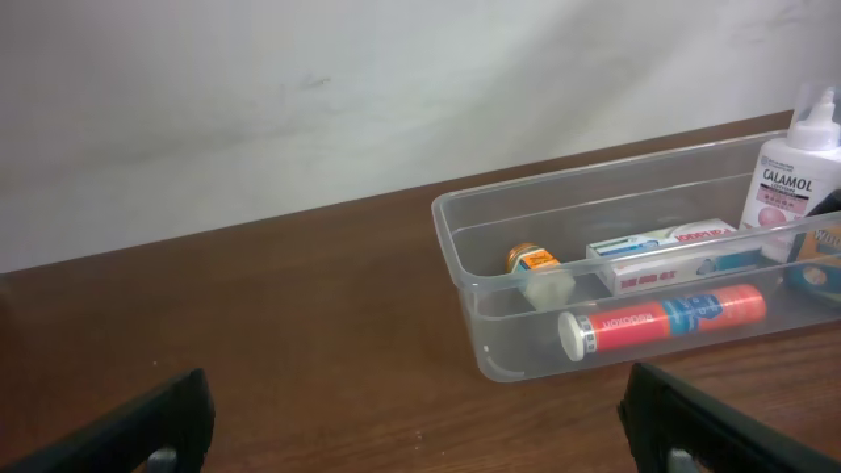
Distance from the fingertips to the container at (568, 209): 0.31 m.
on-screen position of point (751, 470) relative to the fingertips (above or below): Below.
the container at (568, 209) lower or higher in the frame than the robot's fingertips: Higher.
